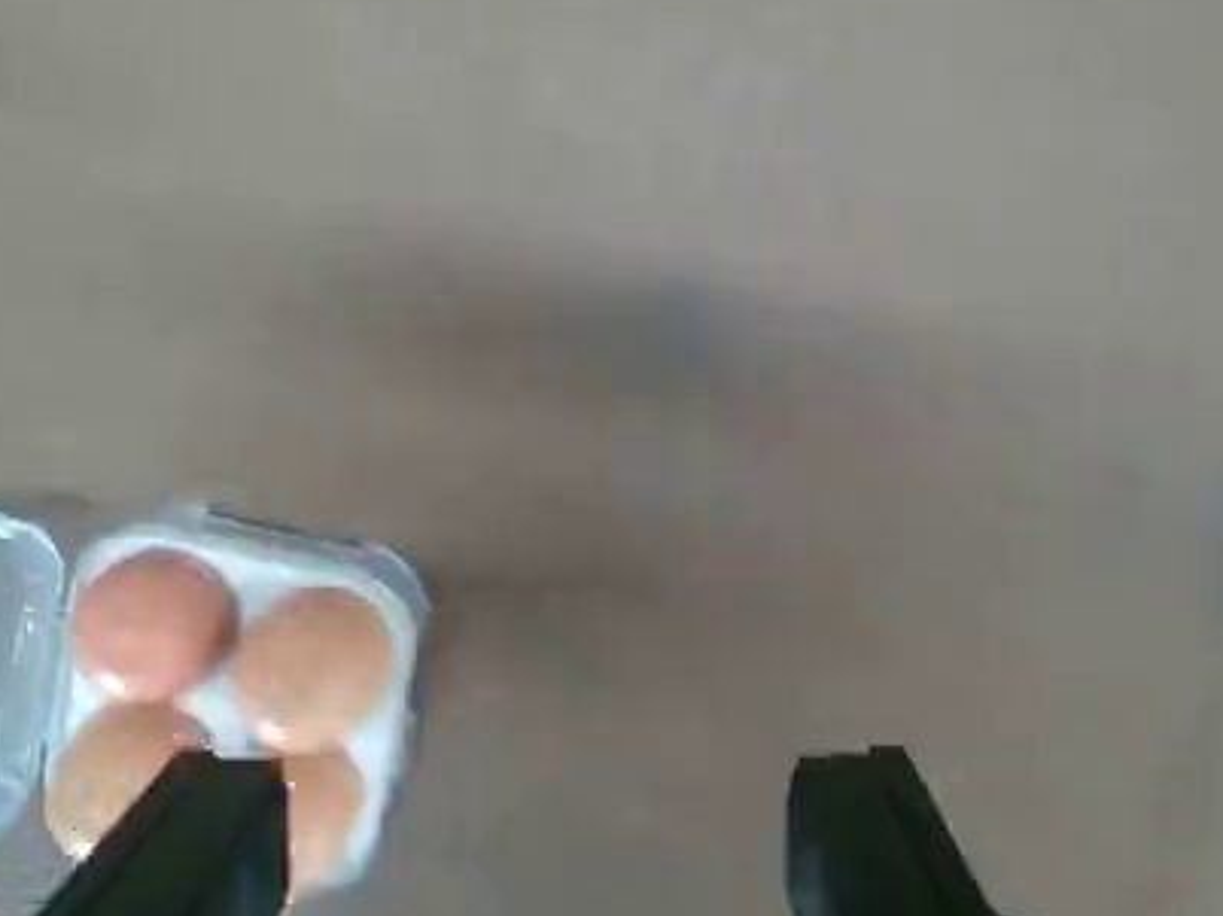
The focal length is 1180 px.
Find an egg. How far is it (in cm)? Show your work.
Location: (156, 619)
Opposite edges: (95, 680), (209, 566)
Apparent span = √((209 - 95)² + (680 - 566)²) = 161 px
Physical span ≈ 4.2 cm
Depth = focal length · physical span / apparent span = 1180 · 4.2 / 161 = 30.8 cm
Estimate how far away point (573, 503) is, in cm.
36.9
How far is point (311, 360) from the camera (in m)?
0.362
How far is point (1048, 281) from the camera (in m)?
0.355
